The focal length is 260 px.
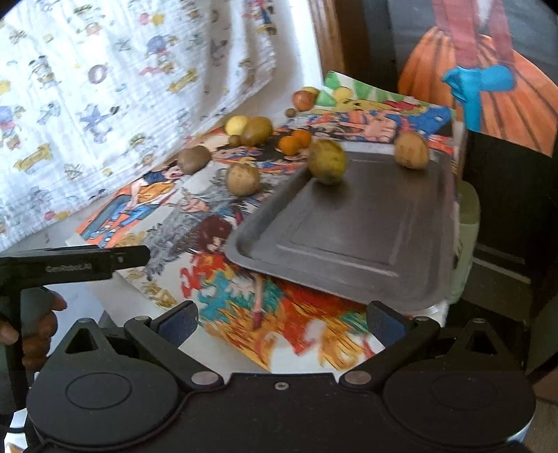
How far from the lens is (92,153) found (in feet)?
1.083

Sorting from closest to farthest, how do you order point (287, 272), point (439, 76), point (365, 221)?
point (287, 272) → point (365, 221) → point (439, 76)

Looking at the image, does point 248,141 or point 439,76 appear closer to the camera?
point 248,141

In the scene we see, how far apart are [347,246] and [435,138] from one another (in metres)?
0.298

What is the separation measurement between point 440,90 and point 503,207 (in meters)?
0.491

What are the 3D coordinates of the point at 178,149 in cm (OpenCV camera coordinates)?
(-20.6, -18.1, 47.0)

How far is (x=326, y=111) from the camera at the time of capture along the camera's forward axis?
0.619m

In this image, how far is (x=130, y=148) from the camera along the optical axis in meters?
0.381

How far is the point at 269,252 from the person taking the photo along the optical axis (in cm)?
25.1

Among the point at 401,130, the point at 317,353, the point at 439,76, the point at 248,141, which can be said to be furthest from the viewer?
the point at 439,76

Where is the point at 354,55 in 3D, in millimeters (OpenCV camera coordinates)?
(223, -565, 632)

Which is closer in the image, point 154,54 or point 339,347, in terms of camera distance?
point 339,347

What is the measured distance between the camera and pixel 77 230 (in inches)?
14.15

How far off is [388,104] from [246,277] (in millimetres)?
615

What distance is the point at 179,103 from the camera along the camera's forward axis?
0.420 m

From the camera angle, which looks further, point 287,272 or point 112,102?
point 112,102

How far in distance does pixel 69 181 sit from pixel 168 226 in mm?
221

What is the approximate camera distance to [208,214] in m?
0.316

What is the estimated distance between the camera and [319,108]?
0.634 meters

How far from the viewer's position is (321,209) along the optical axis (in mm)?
289

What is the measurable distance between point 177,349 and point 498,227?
44.61 inches

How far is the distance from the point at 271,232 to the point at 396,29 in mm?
836

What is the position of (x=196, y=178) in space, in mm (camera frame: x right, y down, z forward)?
(-136, -97, 391)
